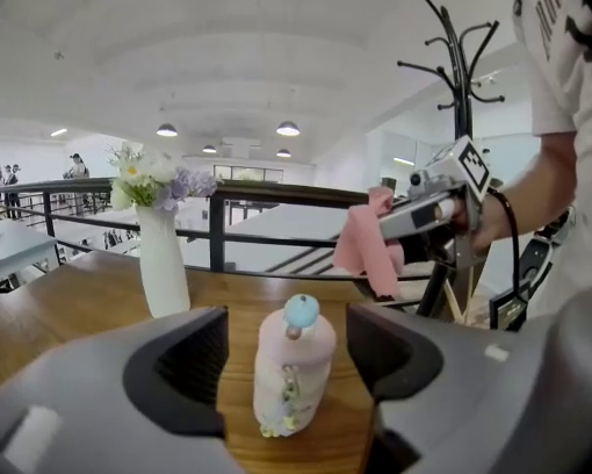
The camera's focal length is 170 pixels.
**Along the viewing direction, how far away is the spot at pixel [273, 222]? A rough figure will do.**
2.1 m

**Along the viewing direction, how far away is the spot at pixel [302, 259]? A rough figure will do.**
2.4 m

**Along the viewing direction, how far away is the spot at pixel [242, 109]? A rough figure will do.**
3.8 m

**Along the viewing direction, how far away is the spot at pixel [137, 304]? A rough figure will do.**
0.3 m

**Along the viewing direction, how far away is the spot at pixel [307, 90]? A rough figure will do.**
3.1 m

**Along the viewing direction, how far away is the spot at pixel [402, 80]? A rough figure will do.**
1.4 m

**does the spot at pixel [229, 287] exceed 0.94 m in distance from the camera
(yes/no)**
no

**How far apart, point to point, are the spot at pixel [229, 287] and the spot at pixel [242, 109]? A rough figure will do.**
5.0 m

